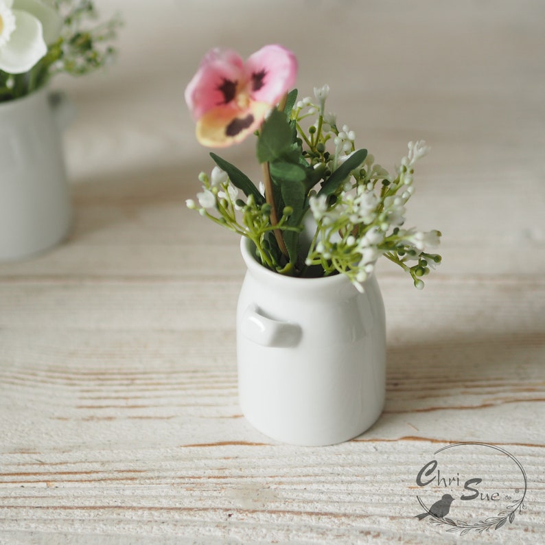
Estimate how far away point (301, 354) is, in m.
0.629
